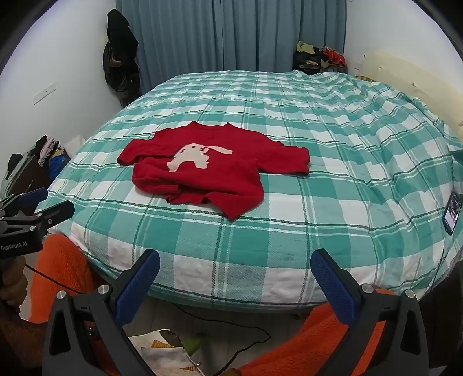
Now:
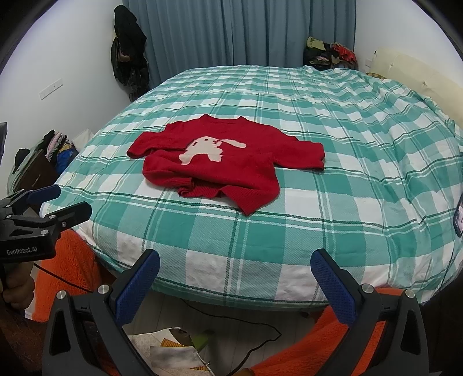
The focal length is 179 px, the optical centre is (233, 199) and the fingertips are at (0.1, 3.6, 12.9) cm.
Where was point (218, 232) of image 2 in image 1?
[204, 237]
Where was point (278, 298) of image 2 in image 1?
[264, 300]
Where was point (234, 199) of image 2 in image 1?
[219, 205]
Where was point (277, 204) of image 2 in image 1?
[261, 209]
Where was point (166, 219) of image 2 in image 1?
[154, 225]
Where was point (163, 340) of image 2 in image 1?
[154, 342]
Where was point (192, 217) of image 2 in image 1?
[178, 222]
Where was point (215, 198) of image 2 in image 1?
[201, 204]
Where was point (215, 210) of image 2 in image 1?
[201, 216]
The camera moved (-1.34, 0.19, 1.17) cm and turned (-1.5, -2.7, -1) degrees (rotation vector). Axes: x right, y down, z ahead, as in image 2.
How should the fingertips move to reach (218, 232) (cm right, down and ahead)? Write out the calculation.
Match in image 1: (204, 237)
Lens distortion: small
Without the rotation = (204, 237) rotated by (1.5, 2.7, 1) degrees = (212, 231)
Disparity in x = 212 - 218 = -6 px, too small to triangulate
Estimated depth ≈ 31.7 cm
Right of the camera = (x - centre x) × depth / focal length = (218 - 233) × 31.7 / 179 = -2.7 cm
Down from the camera = (y - centre y) × depth / focal length = (232 - 199) × 31.7 / 179 = 5.8 cm
From the fingertips = (right, down, depth) - fingertips = (-2.7, 5.8, 31.7) - (0.1, 3.6, 12.9) = (-2.8, 2.2, 18.8) cm
If I closed now, would that point be between the fingertips? no
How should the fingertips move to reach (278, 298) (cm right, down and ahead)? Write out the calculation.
Match in image 1: (264, 300)
Lens distortion: too large to triangulate
Estimated depth ≈ 28.3 cm
Right of the camera ≈ 8.1 cm
Down from the camera ≈ 18.1 cm
From the fingertips = (right, down, depth) - fingertips = (8.1, 18.1, 28.3) - (0.1, 3.6, 12.9) = (8.0, 14.5, 15.4) cm
If I closed now, would that point be between the fingertips? no
